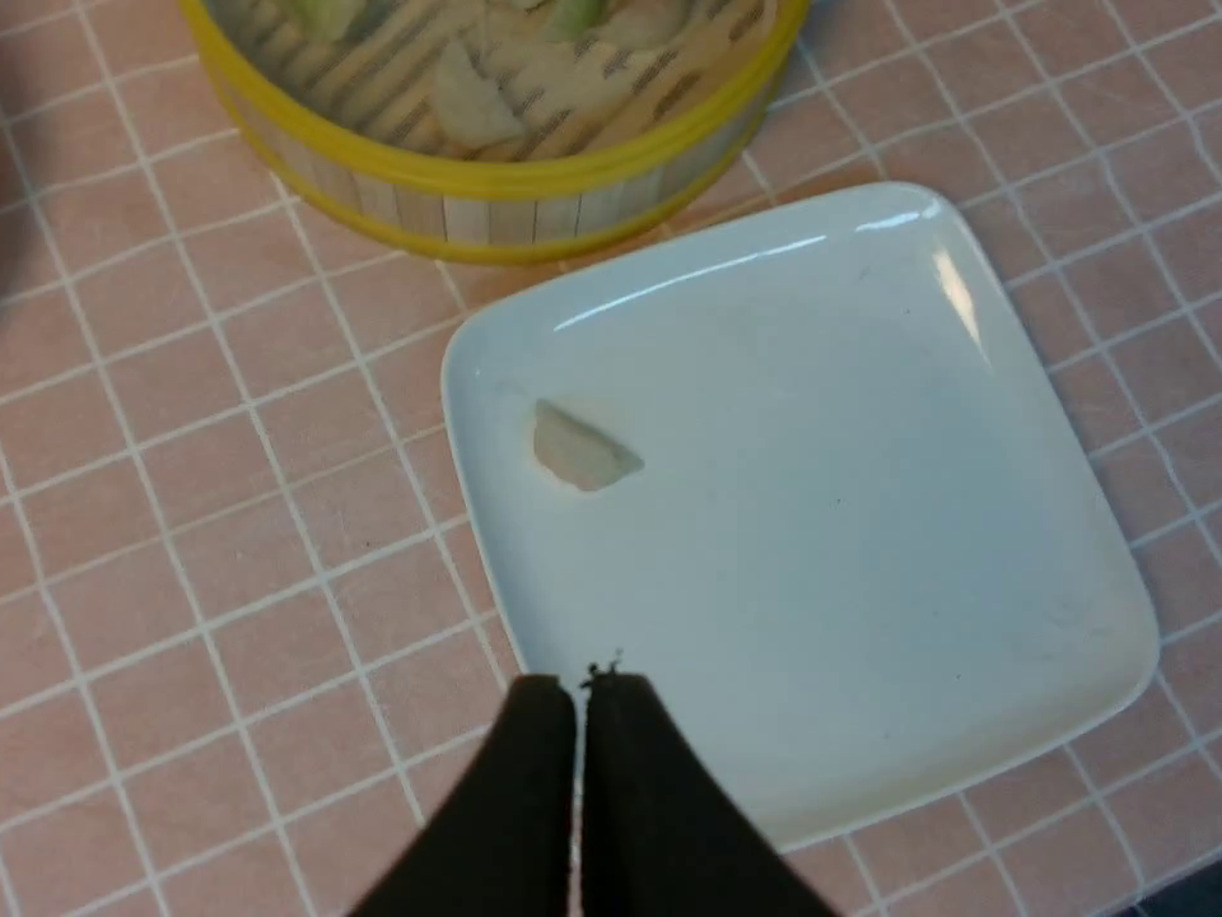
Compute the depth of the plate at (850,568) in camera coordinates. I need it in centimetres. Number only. 45
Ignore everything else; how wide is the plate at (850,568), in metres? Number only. 0.24
